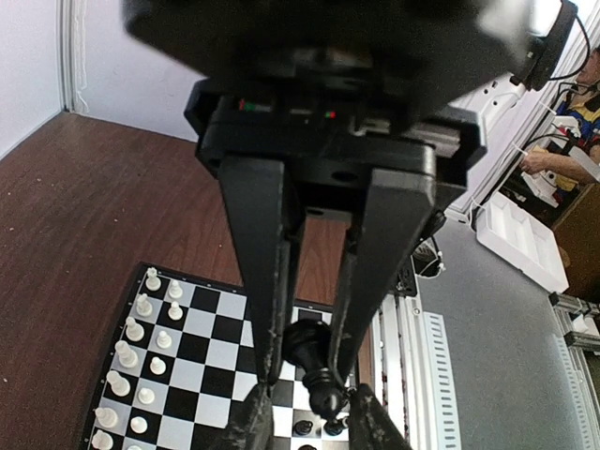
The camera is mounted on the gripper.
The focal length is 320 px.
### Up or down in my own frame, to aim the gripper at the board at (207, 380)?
Down

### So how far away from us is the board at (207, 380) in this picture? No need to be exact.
28 centimeters

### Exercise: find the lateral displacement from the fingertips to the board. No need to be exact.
Left 10 centimeters

